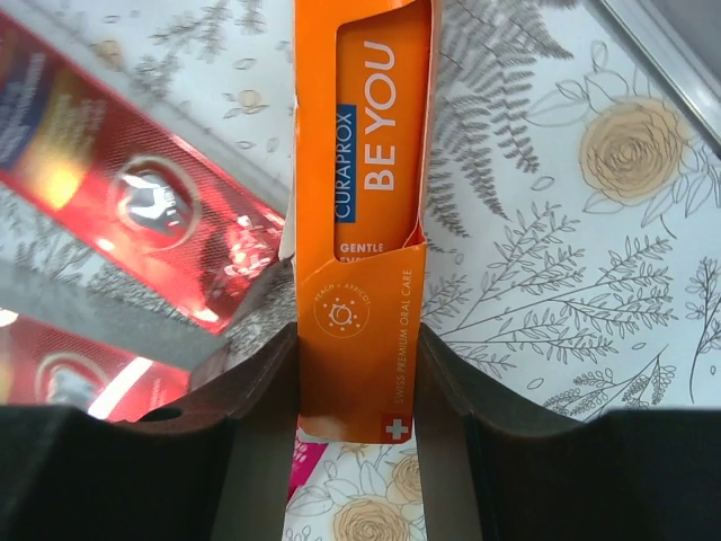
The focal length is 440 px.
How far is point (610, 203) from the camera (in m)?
0.18
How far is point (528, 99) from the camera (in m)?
0.18
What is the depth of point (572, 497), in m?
0.04
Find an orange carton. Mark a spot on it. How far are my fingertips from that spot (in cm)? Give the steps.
Where the fingertips would meet: pixel (356, 332), depth ≈ 14.9 cm
Orange carton: pixel (364, 53), depth ≈ 11.3 cm
Forward = object depth − fingertip depth = 11.3 − 14.9 = -3.6 cm
Right of the fingertips ≈ 0.2 cm
Down from the fingertips ≈ -7.6 cm
Total distance = √(forward² + right² + down²) = √((-3.6)² + 0.2² + (-7.6)²) = 8.4 cm
